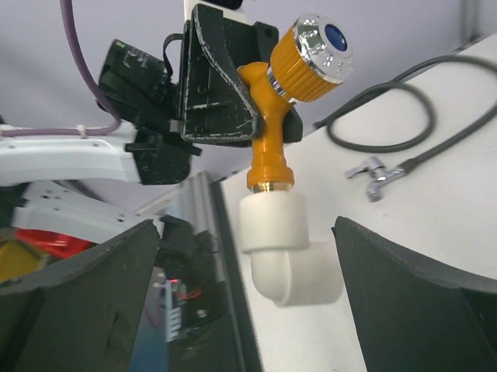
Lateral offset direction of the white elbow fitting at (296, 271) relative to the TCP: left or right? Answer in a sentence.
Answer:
For alignment with the white elbow fitting at (296, 271), the direction of travel is right.
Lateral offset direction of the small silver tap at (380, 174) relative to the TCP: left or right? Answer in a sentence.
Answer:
For alignment with the small silver tap at (380, 174), the direction of travel is right.
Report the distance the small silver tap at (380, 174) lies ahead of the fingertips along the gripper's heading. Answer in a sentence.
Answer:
In the pointing direction, the distance still to close between the jaws and the small silver tap at (380, 174) is 27.5 centimetres.
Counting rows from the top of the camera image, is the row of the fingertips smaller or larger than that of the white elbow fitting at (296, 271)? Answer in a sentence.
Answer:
The row number is smaller for the fingertips.
